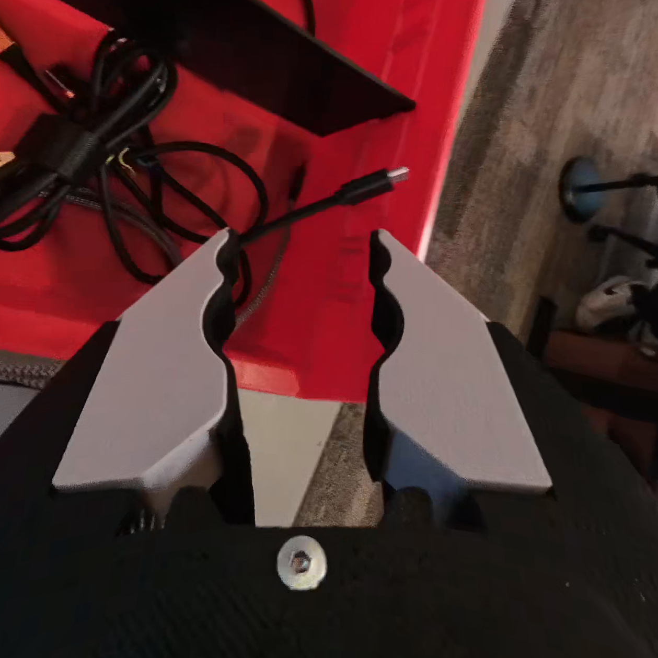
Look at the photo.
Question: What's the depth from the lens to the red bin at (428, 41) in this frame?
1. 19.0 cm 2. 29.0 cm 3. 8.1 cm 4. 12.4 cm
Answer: 1. 19.0 cm

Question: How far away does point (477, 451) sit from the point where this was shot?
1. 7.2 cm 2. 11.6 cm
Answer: 1. 7.2 cm

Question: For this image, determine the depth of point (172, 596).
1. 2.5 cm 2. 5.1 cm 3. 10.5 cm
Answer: 2. 5.1 cm

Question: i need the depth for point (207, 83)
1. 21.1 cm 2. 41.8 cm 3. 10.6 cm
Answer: 1. 21.1 cm

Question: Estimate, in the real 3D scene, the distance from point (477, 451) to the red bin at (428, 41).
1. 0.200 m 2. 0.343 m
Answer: 1. 0.200 m

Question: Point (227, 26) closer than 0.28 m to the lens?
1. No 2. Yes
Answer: 2. Yes

